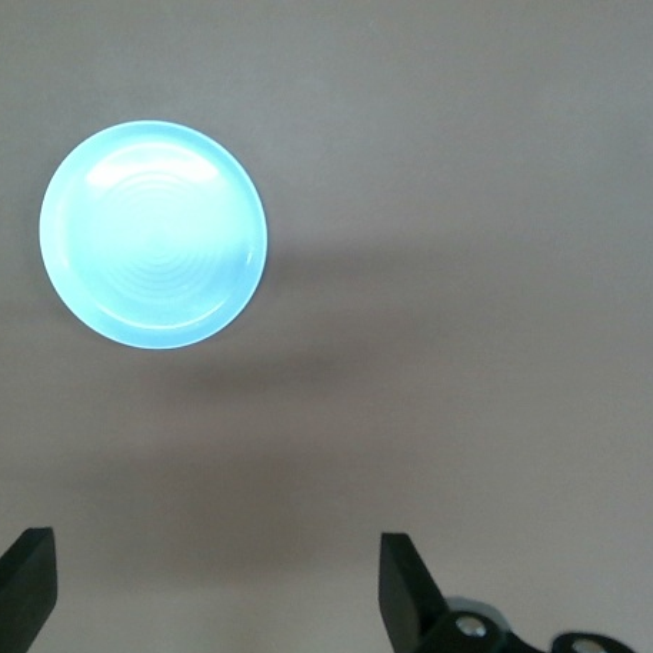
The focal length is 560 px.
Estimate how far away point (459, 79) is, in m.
0.449
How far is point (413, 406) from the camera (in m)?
0.523
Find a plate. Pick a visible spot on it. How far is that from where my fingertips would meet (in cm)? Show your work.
Where the fingertips would meet: pixel (223, 546), depth ≈ 16.4 cm
Plate: pixel (156, 236), depth ≈ 47.0 cm
Ahead = object depth − fingertip depth = 47.0 − 16.4 = 30.6 cm
Right of the fingertips ≈ -7.7 cm
Down from the fingertips ≈ -15.2 cm
Total distance = √(ahead² + right² + down²) = √(30.6² + (-7.7)² + (-15.2)²) = 35.0 cm
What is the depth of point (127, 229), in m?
0.468
